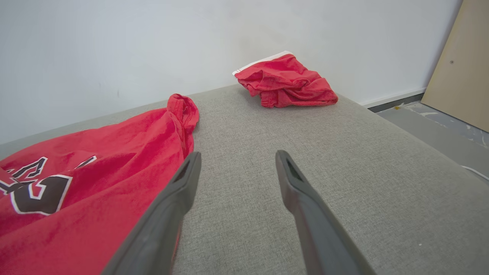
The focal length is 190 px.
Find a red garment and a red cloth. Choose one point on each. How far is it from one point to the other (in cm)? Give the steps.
Red garment: pixel (276, 77), depth ≈ 28.1 cm
Red cloth: pixel (114, 162), depth ≈ 22.3 cm
Gap in the image plane ≈ 24.0 cm
Depth gap = 28.1 − 22.3 = 5.8 cm
Total distance = √(gap in the image plane² + depth gap²) = √(24.0² + 5.8²) = 24.7 cm
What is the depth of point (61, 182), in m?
0.191
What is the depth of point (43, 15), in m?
0.406
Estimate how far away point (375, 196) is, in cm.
18.6
